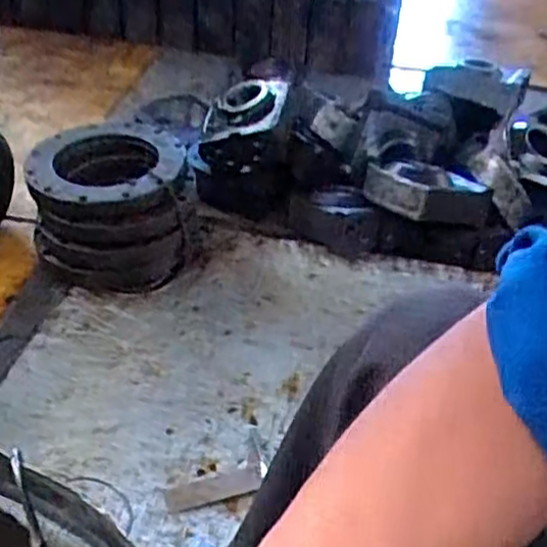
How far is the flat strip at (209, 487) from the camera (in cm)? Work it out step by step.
Endpoints: (164, 501), (264, 472)
Physical size ≈ 13.7 cm
Apparent size = √((264 - 164)² + (501 - 472)²) = 104 px
Focal length ≈ 720 px
Depth = focal length · physical size / apparent size = 720 · 13.7 / 104 = 94.8 cm
